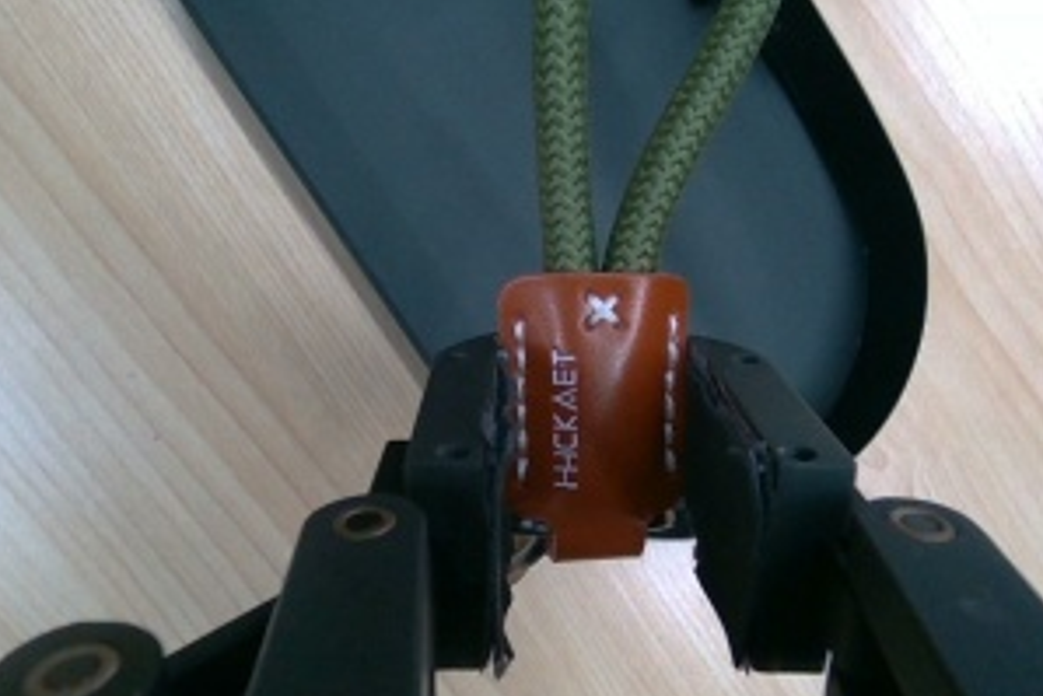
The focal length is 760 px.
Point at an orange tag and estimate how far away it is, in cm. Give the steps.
Location: (589, 330)
Opposite edges: (593, 274), (593, 557)
Size in the image = 557 - 274 = 283 px
Physical size: about 3.7 cm
Distance from the camera = focal length * physical size / size in the image = 760 * 3.7 / 283 = 9.9 cm
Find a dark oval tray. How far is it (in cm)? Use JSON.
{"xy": [365, 29], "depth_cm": 23.4}
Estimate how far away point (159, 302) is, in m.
0.229
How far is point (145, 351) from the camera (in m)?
0.229
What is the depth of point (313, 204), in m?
0.234
